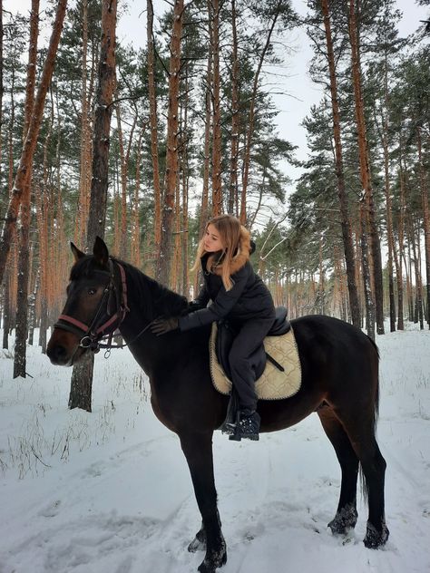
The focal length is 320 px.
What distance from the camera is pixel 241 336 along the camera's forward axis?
285 cm

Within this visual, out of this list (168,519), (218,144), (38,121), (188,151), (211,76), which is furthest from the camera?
(188,151)

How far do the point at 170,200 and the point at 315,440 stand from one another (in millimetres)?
6757

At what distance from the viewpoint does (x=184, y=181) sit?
20.4 m

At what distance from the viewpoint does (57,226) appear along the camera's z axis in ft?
87.4

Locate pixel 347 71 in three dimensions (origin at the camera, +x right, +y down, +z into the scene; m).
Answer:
(5.81, -9.42, 13.96)

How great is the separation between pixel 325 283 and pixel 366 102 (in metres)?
35.1

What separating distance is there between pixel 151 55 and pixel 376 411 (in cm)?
1420

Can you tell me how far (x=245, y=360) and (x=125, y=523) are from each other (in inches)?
83.6

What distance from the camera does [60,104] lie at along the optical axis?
59.8 ft

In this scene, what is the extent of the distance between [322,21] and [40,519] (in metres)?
15.8

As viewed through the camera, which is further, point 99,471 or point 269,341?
point 99,471

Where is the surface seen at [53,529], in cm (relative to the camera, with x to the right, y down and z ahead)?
(-155, 234, 307)

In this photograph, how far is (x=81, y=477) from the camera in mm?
4105

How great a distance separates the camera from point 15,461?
14.6 feet

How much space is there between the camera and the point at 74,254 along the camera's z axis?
286 centimetres

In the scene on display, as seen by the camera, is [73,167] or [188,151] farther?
[73,167]

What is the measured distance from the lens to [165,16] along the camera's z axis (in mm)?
13758

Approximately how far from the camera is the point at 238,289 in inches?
109

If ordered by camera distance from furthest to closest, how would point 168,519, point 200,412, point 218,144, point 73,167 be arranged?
1. point 73,167
2. point 218,144
3. point 168,519
4. point 200,412

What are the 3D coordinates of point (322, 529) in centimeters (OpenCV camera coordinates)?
(105, 238, 313)

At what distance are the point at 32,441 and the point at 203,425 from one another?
396 centimetres
